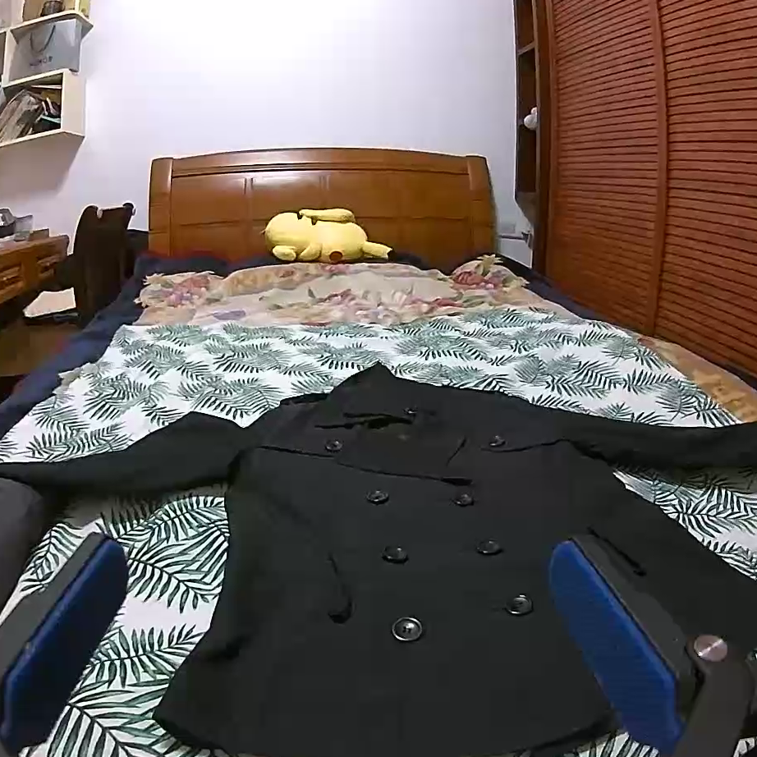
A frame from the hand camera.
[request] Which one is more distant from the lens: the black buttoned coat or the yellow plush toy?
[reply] yellow plush toy
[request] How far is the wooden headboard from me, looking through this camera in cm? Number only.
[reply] 200
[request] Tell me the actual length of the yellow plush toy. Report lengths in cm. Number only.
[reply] 38
